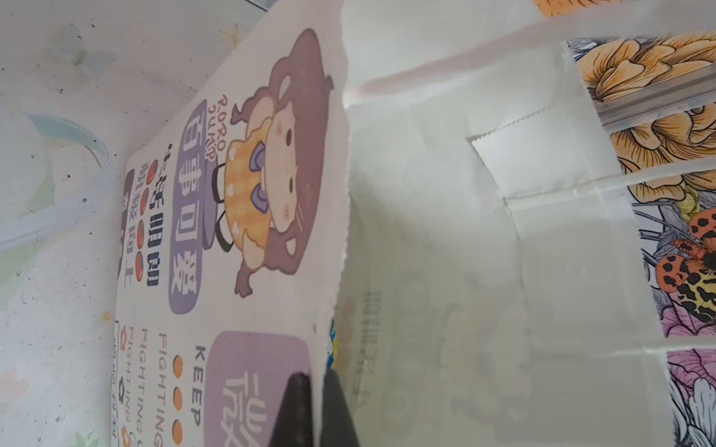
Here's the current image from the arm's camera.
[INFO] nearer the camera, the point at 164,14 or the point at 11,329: the point at 11,329
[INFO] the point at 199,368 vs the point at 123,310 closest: the point at 199,368
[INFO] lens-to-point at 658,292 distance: 0.678 meters
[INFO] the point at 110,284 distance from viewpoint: 0.273 meters
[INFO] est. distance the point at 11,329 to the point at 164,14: 0.264 meters
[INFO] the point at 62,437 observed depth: 0.246 meters
